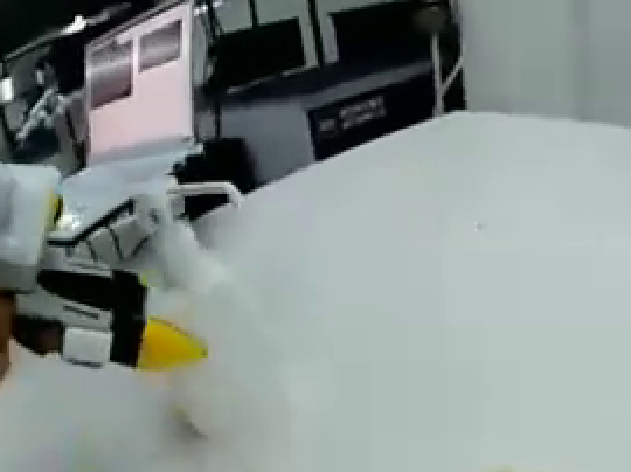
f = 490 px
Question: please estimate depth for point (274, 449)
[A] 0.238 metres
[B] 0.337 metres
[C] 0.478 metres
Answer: B

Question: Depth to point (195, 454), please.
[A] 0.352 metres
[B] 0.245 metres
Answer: A

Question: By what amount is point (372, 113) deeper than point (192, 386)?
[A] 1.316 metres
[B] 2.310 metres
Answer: B

